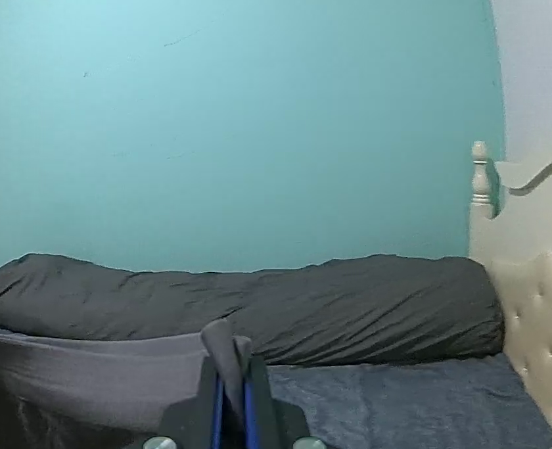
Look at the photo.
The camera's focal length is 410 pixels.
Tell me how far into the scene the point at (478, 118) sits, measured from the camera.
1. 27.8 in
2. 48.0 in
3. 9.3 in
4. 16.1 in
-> 2
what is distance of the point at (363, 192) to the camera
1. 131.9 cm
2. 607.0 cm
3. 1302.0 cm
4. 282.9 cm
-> 1
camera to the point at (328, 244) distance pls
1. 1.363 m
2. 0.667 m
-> 1
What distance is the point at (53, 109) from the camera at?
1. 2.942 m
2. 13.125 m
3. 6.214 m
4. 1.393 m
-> 4
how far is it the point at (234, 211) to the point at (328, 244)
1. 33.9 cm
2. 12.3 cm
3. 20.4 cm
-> 1
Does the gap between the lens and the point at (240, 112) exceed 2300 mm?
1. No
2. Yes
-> 1
